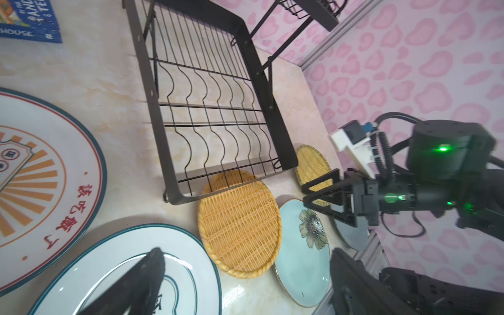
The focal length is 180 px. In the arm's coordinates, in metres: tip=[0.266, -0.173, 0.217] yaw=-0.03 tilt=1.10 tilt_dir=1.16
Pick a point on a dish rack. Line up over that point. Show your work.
Dish rack: pixel (219, 128)
Going straight down, the gripper lands at: (152, 261)
Offset right in the picture: about 0.079 m
Offset up in the picture: about 0.239 m
Picture right, in the arm's axes = (cos(yaw), sin(yaw)) = (cos(-0.03), sin(-0.03)) = (1.000, -0.030)
Picture up, in the arm's axes = (-sin(yaw), cos(yaw)) = (0.030, 1.000)
Move = offset right * picture right + offset up * picture up = 0.079 * (1.000, -0.030) + 0.239 * (0.030, 1.000) = (0.086, 0.237) m
Goal = tip + move = (0.266, -0.173) + (0.086, 0.237) = (0.352, 0.064) m
Length of the move = sqrt(0.086^2 + 0.237^2) = 0.252 m
Already lined up (within 0.02 m)? 0.252 >= 0.02, so no
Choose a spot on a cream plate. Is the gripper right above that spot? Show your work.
Cream plate: pixel (53, 171)
Going straight down, the gripper lands at: (152, 261)
Offset right in the picture: about -0.132 m
Offset up in the picture: about 0.089 m
Picture right, in the arm's axes = (cos(yaw), sin(yaw)) = (cos(-0.03), sin(-0.03)) = (1.000, -0.030)
Picture up, in the arm's axes = (-sin(yaw), cos(yaw)) = (0.030, 1.000)
Move = offset right * picture right + offset up * picture up = -0.132 * (1.000, -0.030) + 0.089 * (0.030, 1.000) = (-0.129, 0.093) m
Goal = tip + move = (0.266, -0.173) + (-0.129, 0.093) = (0.137, -0.080) m
Length of the move = sqrt((-0.129)^2 + 0.093^2) = 0.159 m
Lined up (within 0.02 m)? 0.159 >= 0.02, so no
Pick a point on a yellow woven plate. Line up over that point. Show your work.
Yellow woven plate: pixel (239, 214)
Going straight down, the gripper lands at: (152, 261)
Offset right in the picture: about 0.131 m
Offset up in the picture: about 0.072 m
Picture right, in the arm's axes = (cos(yaw), sin(yaw)) = (cos(-0.03), sin(-0.03)) = (1.000, -0.030)
Picture up, in the arm's axes = (-sin(yaw), cos(yaw)) = (0.030, 1.000)
Move = offset right * picture right + offset up * picture up = 0.131 * (1.000, -0.030) + 0.072 * (0.030, 1.000) = (0.133, 0.068) m
Goal = tip + move = (0.266, -0.173) + (0.133, 0.068) = (0.399, -0.105) m
Length of the move = sqrt(0.133^2 + 0.068^2) = 0.149 m
Already lined up (within 0.02 m)? 0.149 >= 0.02, so no
